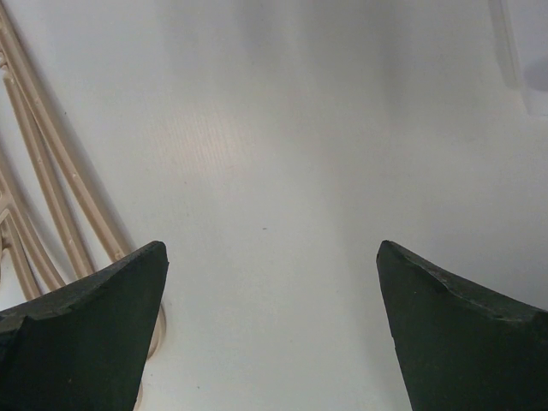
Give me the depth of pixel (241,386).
0.270 m
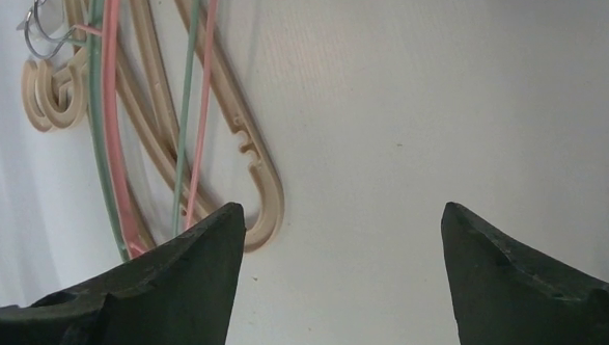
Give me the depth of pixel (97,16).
0.377 m
